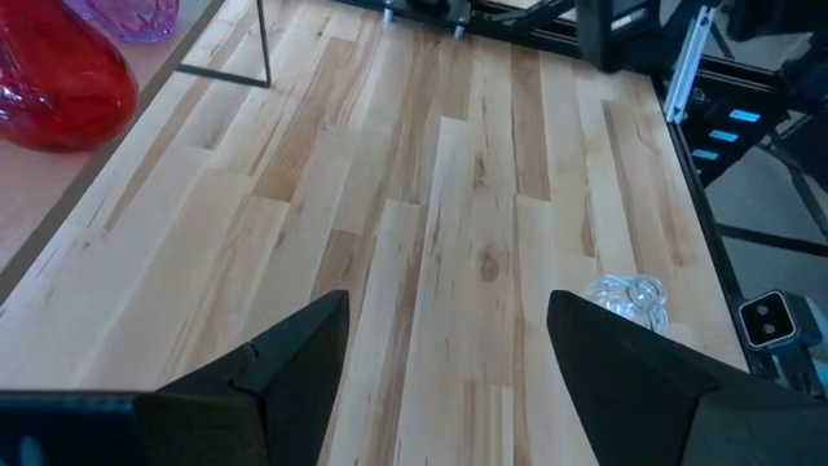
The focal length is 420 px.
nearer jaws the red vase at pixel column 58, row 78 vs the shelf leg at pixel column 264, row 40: The red vase
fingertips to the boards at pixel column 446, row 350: 248 mm
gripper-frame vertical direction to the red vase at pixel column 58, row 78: Up
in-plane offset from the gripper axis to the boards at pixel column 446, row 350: 14 mm to the right / 150 mm down
